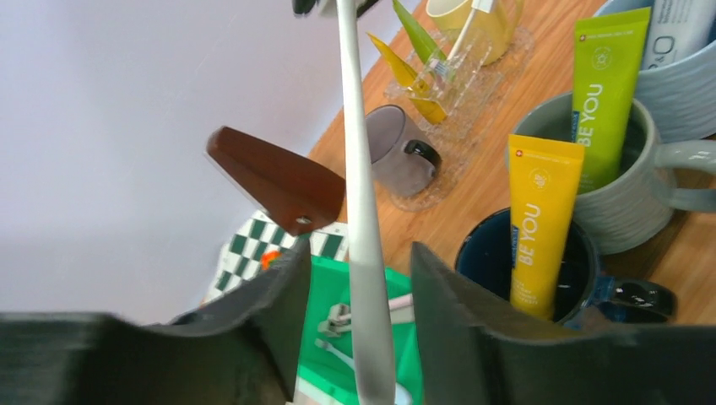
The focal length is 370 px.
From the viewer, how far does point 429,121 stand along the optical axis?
20.00 inches

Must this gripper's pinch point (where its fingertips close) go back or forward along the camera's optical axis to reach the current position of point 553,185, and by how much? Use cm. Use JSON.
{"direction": "forward", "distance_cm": 5.8}

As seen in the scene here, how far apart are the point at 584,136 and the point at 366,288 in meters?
0.204

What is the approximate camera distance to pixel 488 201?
0.399m

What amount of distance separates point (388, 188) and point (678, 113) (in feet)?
0.933

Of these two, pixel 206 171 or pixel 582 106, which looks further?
pixel 206 171

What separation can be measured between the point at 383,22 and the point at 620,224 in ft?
2.016

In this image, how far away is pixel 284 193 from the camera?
513mm

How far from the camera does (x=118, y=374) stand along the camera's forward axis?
0.035 meters

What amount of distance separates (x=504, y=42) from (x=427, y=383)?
47.1 centimetres

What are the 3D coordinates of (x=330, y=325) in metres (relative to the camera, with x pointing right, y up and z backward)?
(-0.041, -0.143, -0.436)

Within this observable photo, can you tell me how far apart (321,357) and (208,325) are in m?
0.385

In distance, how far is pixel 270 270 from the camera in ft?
0.350

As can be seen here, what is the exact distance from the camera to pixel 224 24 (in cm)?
58.5

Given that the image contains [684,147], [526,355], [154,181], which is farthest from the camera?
[154,181]

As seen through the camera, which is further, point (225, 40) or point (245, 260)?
point (245, 260)

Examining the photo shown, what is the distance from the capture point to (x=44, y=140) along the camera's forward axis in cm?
52.9

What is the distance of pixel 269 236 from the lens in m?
0.663

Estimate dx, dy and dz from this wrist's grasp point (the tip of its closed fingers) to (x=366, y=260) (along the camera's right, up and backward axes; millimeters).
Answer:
(2, -1, 24)

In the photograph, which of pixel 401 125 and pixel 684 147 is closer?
pixel 684 147

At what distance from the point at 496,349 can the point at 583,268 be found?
21.8cm

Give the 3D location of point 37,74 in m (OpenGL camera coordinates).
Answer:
(-0.453, 0.182, -0.500)

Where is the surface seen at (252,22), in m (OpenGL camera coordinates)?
(-0.187, 0.306, -0.603)

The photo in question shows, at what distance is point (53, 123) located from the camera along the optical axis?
52.7 centimetres

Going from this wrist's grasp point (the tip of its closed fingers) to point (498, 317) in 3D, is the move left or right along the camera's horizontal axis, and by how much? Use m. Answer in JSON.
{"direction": "right", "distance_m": 0.029}

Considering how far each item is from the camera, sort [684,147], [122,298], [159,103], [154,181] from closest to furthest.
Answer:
[684,147] → [159,103] → [154,181] → [122,298]

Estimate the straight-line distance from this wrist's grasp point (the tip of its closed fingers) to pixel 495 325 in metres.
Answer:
0.085
